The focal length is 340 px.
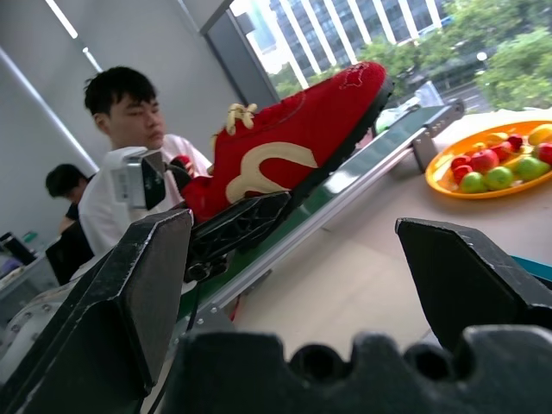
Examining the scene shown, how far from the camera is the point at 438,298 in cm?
8.3

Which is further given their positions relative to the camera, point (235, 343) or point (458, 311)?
point (458, 311)

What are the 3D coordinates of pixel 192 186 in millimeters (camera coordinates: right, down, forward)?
(-58, -15, 248)

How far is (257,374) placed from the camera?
0.139ft

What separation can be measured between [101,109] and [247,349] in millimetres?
1090

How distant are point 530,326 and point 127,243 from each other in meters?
0.076

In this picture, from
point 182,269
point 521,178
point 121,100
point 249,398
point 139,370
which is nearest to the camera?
point 249,398

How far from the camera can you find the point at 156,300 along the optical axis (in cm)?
7.0

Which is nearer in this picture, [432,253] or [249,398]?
[249,398]

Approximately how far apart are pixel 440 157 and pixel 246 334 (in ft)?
1.746

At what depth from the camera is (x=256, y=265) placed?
43.0cm

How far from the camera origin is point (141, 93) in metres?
0.974

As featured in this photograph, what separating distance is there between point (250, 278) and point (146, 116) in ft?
2.429

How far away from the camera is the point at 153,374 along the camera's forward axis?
6.5 centimetres

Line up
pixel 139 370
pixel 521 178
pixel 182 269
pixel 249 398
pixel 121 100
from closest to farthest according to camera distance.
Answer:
pixel 249 398 < pixel 139 370 < pixel 182 269 < pixel 521 178 < pixel 121 100

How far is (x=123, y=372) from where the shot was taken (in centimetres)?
6.3

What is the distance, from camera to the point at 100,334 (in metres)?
0.058

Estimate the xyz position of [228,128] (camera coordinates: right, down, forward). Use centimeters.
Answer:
(-2.8, -5.2, 22.5)

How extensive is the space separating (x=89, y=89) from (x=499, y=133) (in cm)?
101.4

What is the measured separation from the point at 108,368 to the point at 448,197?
488 millimetres

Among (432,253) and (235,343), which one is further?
(432,253)

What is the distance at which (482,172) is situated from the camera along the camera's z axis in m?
0.437

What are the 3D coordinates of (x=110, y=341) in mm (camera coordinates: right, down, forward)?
(-29, 24, 60)
